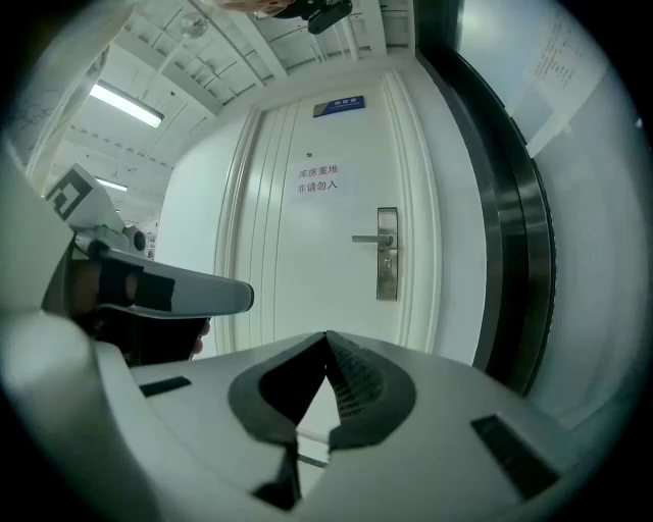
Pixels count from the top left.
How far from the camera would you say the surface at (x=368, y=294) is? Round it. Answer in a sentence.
The surface at (x=368, y=294) appears at a camera distance of 21 in.

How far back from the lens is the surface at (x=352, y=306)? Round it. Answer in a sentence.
Seen from the camera, the surface at (x=352, y=306) lies at a depth of 22 in.

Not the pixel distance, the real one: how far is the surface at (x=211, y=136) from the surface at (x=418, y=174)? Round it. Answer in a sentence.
The segment joining the surface at (x=211, y=136) and the surface at (x=418, y=174) has a length of 70 in.

